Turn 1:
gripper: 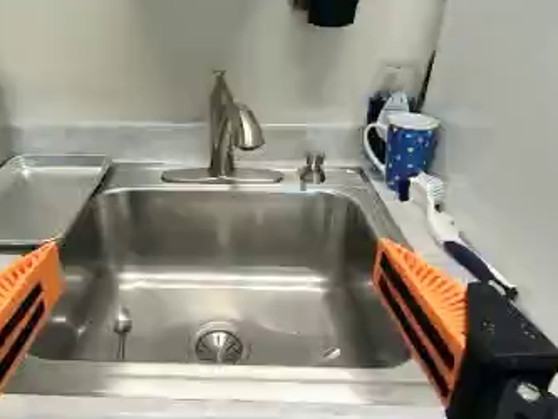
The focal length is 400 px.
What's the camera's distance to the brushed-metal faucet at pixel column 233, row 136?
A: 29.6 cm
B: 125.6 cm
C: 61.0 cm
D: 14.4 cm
C
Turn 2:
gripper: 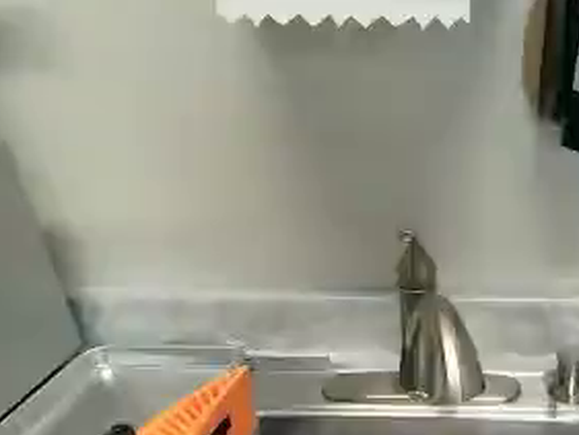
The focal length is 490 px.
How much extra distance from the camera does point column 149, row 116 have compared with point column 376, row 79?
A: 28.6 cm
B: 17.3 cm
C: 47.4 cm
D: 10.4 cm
D
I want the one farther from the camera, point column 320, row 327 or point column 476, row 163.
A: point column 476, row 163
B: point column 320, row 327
B
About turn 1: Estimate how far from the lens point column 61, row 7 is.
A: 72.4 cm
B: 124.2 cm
A
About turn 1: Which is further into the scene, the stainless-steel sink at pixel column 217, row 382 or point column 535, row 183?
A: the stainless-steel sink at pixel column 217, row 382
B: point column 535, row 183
B
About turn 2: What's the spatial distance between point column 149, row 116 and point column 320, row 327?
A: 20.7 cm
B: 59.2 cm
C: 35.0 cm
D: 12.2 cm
C
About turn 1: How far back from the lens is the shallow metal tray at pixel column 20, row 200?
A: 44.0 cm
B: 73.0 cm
B
